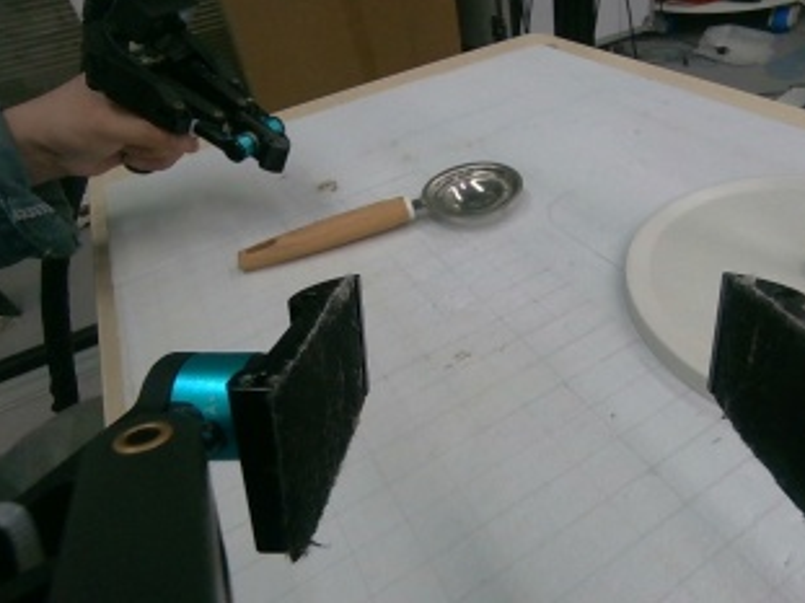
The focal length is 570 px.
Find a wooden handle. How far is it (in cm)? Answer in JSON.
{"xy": [384, 216], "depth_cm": 38.6}
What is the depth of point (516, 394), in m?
0.271
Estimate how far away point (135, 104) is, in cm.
34.9
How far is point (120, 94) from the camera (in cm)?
34.7
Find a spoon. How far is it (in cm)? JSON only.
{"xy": [472, 190], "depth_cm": 40.8}
